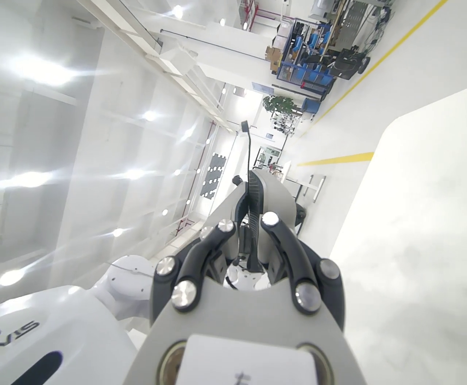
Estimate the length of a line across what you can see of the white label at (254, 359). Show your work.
True span ≈ 3.7 cm
Endpoints: (182, 359), (314, 359)
Span in the image = 314 - 182 = 132 px
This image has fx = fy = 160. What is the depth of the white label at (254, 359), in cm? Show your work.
Depth = focal length × true span / span in the image = 160 × 3.7 / 132 = 4.5 cm
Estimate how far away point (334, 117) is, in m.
3.469
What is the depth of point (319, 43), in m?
3.554
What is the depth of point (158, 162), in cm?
548.4
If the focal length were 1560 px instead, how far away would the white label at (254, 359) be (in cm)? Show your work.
Depth = focal length × true span / span in the image = 1560 × 3.7 / 132 = 43.7 cm
